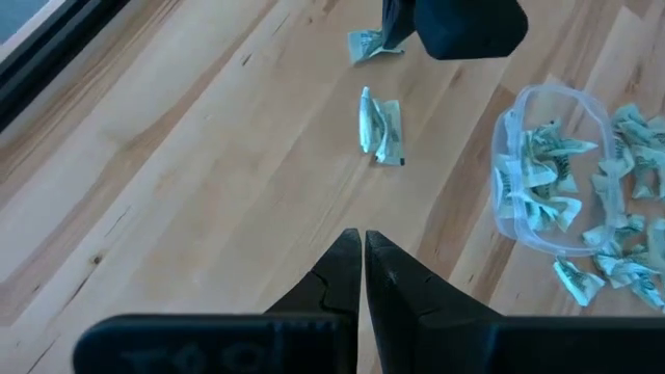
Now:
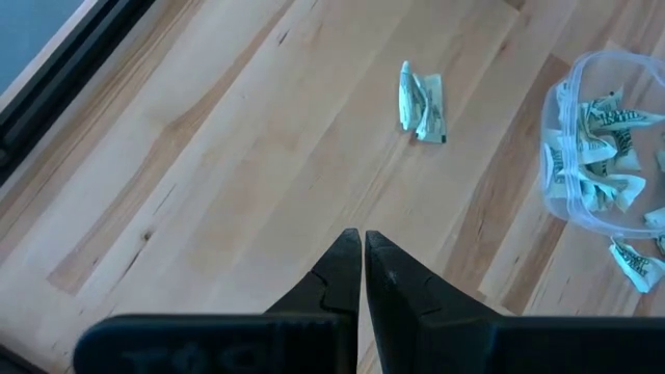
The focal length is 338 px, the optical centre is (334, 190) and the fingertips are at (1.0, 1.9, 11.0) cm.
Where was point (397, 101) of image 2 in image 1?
[358, 124]
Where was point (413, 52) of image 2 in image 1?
[372, 78]
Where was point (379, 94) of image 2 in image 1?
[340, 117]
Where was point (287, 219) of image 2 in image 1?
[247, 241]
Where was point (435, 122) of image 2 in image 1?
[394, 145]
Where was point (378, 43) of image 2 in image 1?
[339, 68]
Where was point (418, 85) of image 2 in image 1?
[377, 110]
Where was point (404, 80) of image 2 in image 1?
[364, 105]
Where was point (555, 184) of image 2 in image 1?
[505, 205]
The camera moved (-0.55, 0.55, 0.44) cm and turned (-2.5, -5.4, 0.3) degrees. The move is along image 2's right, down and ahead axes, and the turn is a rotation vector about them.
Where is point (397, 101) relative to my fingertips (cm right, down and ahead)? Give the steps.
Match in image 1: (358, 124)
Lens distortion: small
Corrected for the turn = (358, 124) rotated by (2.5, 5.4, -0.3) degrees = (390, 107)
Shift in x = 390 - 397 = -7 px, too small to triangulate
Depth ≈ 29.7 cm
Right of the camera = (x - centre x) × depth / focal length = (397 - 334) × 29.7 / 338 = 5.5 cm
Down from the camera = (y - centre y) × depth / focal length = (101 - 190) × 29.7 / 338 = -7.8 cm
From the fingertips = (right, down, depth) - fingertips = (5.5, -7.8, 29.7) - (1.0, 1.9, 11.0) = (4.5, -9.7, 18.7) cm
Between the fingers? no
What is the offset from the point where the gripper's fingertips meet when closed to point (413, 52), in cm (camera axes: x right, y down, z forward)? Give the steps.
Match in image 1: (372, 78)
Lens distortion: small
Corrected for the turn = (372, 78) rotated by (2.5, 5.4, -0.3) degrees = (405, 59)
Shift in x = 405 - 413 = -8 px, too small to triangulate
Depth ≈ 30.4 cm
Right of the camera = (x - centre x) × depth / focal length = (413 - 334) × 30.4 / 338 = 7.1 cm
Down from the camera = (y - centre y) × depth / focal length = (52 - 190) × 30.4 / 338 = -12.4 cm
From the fingertips = (right, down, depth) - fingertips = (7.1, -12.4, 30.4) - (1.0, 1.9, 11.0) = (6.1, -14.3, 19.4) cm
Between the fingers? no
